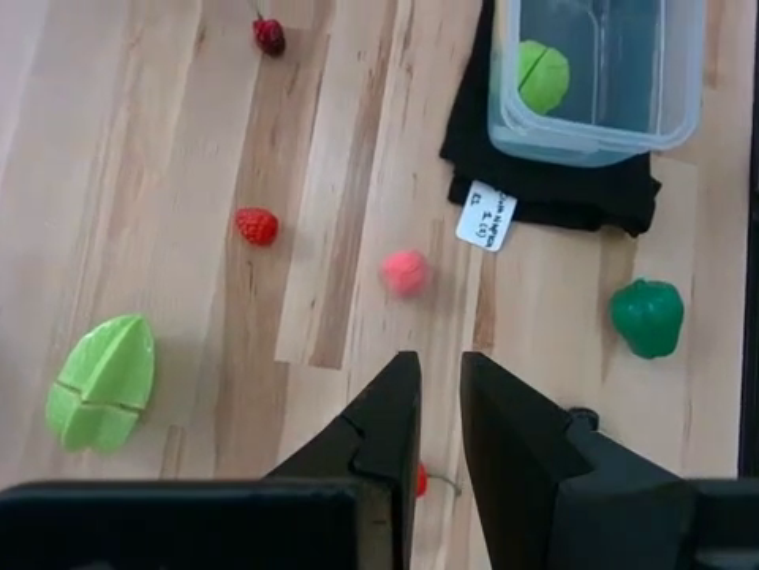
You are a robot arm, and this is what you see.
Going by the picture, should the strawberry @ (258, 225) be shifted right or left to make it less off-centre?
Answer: right
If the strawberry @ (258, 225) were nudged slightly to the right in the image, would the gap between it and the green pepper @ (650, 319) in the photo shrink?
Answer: yes
